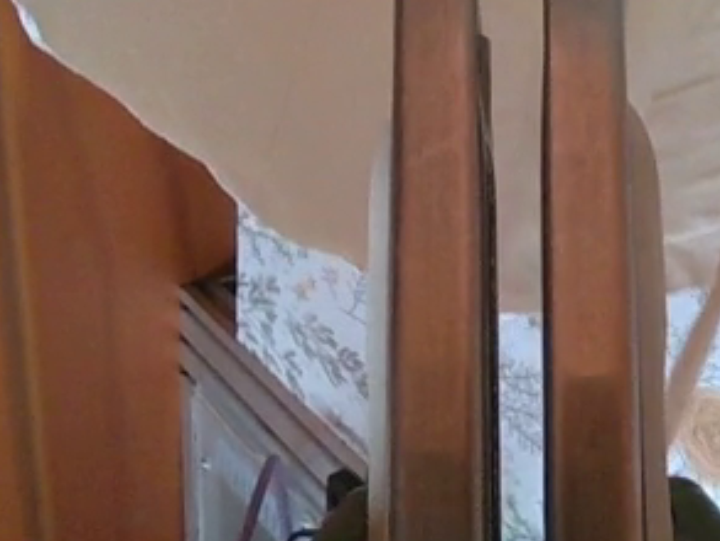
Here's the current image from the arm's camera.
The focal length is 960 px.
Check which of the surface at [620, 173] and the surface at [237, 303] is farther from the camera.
surface at [237, 303]

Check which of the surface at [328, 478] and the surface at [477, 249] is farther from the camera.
surface at [328, 478]

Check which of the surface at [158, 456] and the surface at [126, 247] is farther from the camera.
surface at [158, 456]

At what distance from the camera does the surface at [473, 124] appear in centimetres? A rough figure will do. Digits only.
8

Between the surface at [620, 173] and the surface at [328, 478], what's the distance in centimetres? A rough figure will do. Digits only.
55

